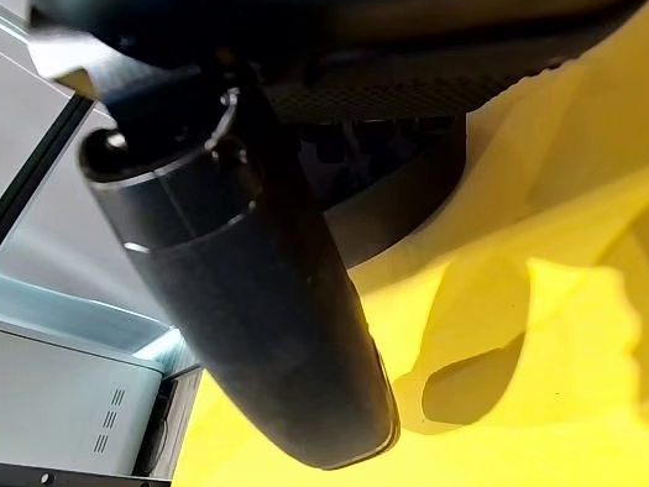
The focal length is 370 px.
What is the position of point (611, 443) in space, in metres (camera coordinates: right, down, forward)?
(0.073, 0.051, 0.089)

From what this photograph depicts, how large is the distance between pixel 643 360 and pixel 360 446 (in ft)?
0.247

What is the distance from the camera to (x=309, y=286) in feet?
0.229

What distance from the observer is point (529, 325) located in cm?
11.5

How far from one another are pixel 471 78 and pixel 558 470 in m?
0.103

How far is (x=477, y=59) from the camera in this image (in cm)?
5.4

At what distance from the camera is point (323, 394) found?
0.256ft

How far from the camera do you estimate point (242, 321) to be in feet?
0.219

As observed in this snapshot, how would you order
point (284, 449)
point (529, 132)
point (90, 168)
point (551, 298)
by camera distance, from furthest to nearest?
point (529, 132) > point (551, 298) > point (284, 449) > point (90, 168)

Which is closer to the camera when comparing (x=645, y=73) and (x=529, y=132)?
(x=645, y=73)

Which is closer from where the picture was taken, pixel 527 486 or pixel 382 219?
pixel 527 486

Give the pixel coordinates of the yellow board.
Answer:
[568, 354]

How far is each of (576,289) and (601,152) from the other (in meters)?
0.047

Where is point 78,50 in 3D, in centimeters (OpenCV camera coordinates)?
(-3.4, -2.6, 5.4)

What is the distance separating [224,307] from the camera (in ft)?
0.211

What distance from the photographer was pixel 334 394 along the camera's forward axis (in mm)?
79

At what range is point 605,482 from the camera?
8.7 cm

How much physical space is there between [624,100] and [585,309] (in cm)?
7.1
